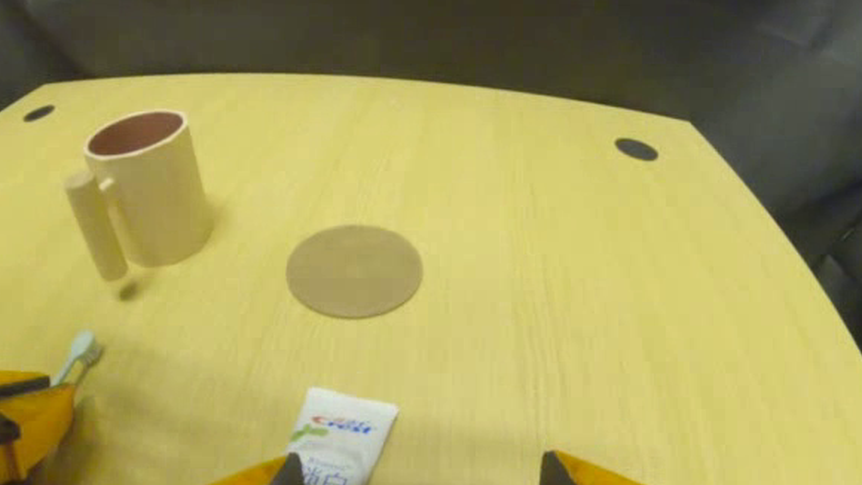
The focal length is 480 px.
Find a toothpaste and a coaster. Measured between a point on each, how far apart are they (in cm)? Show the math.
Toothpaste: at (345, 423), depth ~ 23.6 cm
Coaster: at (351, 270), depth ~ 33.0 cm
Gap in the image plane ~ 9.0 cm
Depth gap = 33.0 - 23.6 = 9.4 cm
Total distance = sqrt(gap in the image plane**2 + depth gap**2) = sqrt(9.0**2 + 9.4**2) = 13.0 cm
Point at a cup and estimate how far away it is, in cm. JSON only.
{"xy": [140, 155], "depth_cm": 26.1}
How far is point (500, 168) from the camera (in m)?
0.447
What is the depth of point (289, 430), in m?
0.232
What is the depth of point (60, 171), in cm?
40.2
